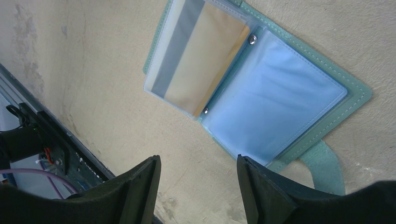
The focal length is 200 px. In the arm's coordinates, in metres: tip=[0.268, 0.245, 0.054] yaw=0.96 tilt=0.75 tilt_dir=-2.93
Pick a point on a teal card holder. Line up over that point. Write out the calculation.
Teal card holder: at (280, 107)
Where the gripper would land: (221, 147)
Offset right in the picture ~ 0.045 m
Offset up in the picture ~ 0.040 m
Picture right, in the arm's axes = (cos(yaw), sin(yaw)) = (cos(0.96), sin(0.96)) = (0.574, 0.819)
Picture up, in the arm's axes = (-sin(yaw), cos(yaw)) = (-0.819, 0.574)
Move = offset right * picture right + offset up * picture up = 0.045 * (0.574, 0.819) + 0.040 * (-0.819, 0.574) = (-0.007, 0.060) m
New position = tip + move = (0.268, 0.245) + (-0.007, 0.060) = (0.261, 0.305) m
Distance to move = sqrt((-0.007)**2 + 0.060**2) = 0.060 m
Lined up to begin with (within 0.02 m)? 0.060 >= 0.02, so no
